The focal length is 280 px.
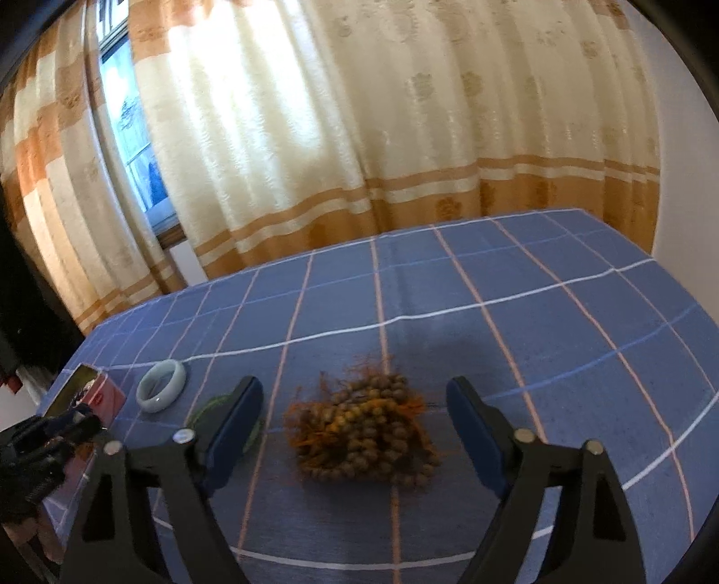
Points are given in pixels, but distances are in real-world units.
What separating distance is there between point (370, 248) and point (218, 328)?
8.88 inches

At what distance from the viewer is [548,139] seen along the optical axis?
551mm

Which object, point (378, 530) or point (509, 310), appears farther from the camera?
point (509, 310)

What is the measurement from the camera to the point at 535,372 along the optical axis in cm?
15.3

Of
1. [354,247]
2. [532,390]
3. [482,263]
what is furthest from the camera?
[354,247]

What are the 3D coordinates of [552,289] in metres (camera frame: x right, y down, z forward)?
(0.189, -0.016, 0.207)

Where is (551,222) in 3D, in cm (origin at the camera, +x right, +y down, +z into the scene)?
(28.7, -12.1, 30.4)

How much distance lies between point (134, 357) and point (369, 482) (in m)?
0.390

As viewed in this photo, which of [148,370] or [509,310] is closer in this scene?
[509,310]

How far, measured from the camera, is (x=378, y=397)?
0.157 metres

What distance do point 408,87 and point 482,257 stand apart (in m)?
0.525

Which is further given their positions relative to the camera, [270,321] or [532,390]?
[270,321]

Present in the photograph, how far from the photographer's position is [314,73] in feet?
1.536

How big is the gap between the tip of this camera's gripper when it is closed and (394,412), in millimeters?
37

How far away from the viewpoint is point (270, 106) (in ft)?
1.770

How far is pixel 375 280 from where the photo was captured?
0.299 meters

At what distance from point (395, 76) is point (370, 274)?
0.558 meters

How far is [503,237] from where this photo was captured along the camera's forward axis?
303 millimetres

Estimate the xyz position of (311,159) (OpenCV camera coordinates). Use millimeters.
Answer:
(-106, -404, 669)

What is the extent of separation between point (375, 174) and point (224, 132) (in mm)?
416

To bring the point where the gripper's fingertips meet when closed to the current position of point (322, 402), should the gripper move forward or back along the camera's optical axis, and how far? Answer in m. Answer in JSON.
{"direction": "forward", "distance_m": 0.060}

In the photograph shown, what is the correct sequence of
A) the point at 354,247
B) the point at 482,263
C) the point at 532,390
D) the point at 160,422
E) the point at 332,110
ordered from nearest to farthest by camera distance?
the point at 532,390, the point at 160,422, the point at 482,263, the point at 354,247, the point at 332,110

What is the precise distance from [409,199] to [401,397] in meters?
0.622

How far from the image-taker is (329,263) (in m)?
0.364

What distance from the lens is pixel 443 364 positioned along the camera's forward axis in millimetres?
186

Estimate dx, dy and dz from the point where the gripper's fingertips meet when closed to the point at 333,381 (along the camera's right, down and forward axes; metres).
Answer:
(-0.014, 0.019, 0.073)

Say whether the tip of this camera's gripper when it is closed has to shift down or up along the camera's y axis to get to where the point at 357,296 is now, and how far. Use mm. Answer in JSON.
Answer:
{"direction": "up", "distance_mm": 48}
